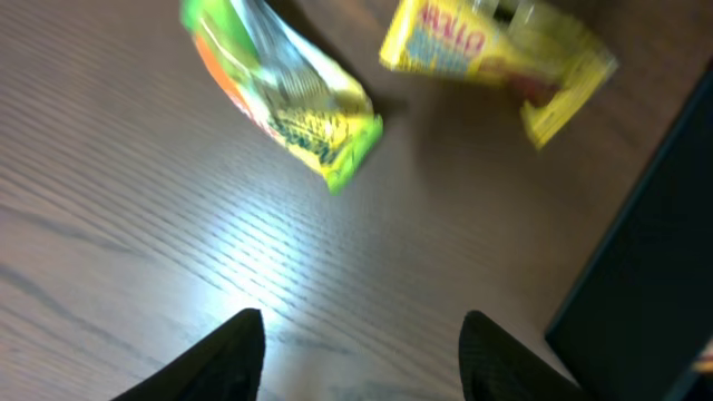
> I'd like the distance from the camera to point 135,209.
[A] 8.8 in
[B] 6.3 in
[A]
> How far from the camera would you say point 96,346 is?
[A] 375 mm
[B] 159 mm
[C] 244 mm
[C]
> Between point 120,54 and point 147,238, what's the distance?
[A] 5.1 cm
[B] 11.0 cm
[B]
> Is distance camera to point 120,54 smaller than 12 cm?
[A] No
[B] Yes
[A]
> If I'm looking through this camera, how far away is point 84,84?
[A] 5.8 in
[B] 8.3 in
[B]
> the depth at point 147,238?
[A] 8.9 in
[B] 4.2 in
[A]
